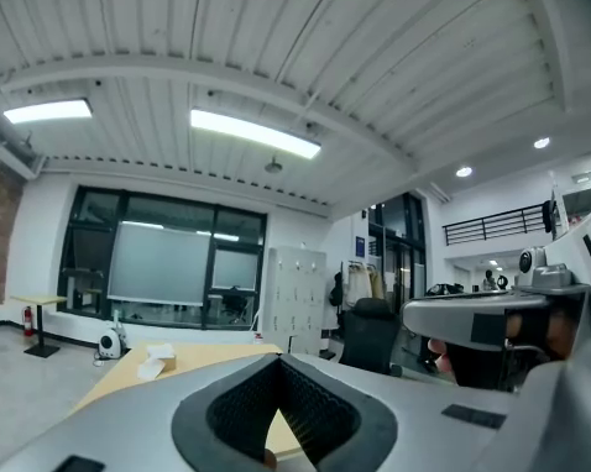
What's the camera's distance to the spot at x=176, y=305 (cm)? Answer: 245.9 cm.
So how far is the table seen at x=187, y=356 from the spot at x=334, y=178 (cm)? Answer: 276.6 cm.
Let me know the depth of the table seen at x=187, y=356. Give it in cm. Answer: 79.6 cm.
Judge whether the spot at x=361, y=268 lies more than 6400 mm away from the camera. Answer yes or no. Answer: No.
